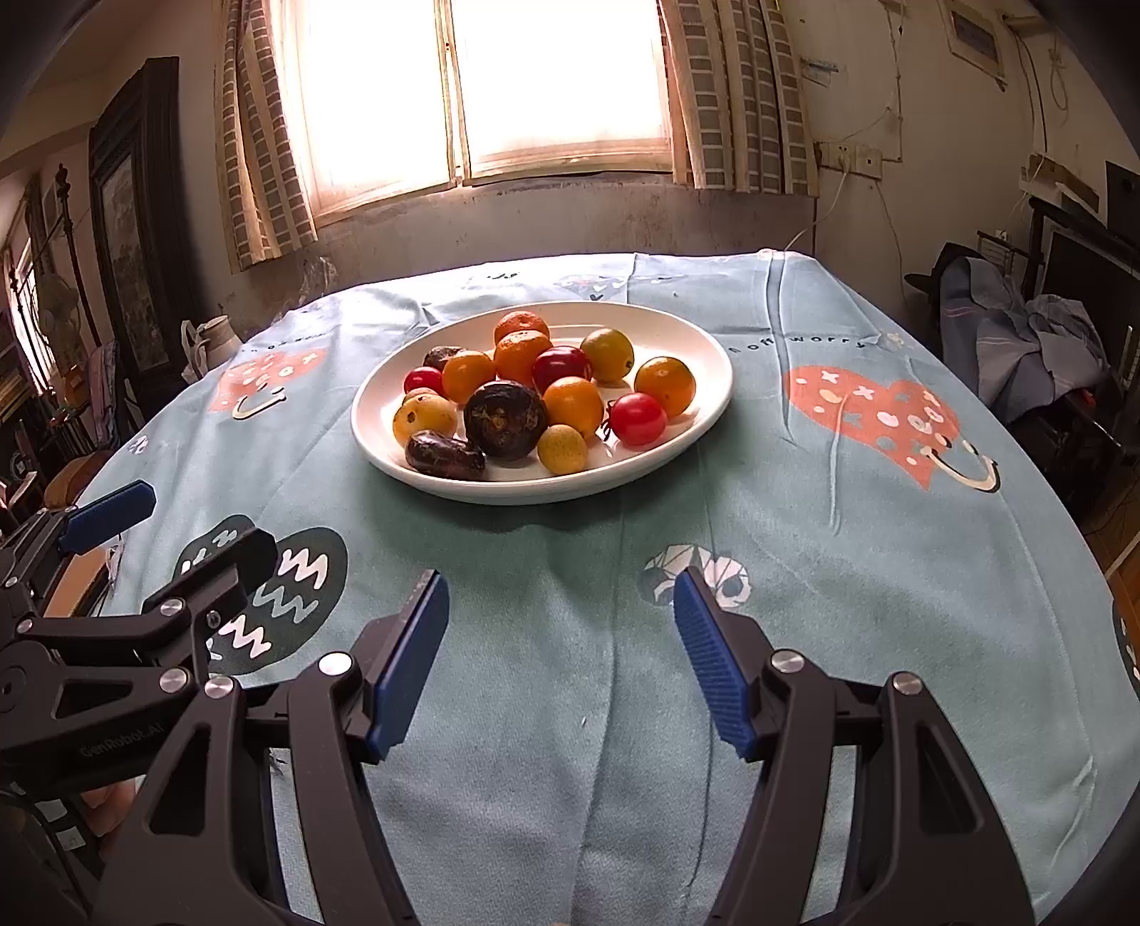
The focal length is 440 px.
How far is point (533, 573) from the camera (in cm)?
19.0
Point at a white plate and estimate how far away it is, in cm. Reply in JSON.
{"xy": [655, 333], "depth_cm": 34.1}
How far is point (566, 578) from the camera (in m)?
0.187
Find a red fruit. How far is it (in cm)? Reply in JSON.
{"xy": [560, 361], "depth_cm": 27.3}
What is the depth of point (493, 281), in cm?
57.0
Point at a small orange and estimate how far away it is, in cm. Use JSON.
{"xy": [520, 320], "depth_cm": 33.9}
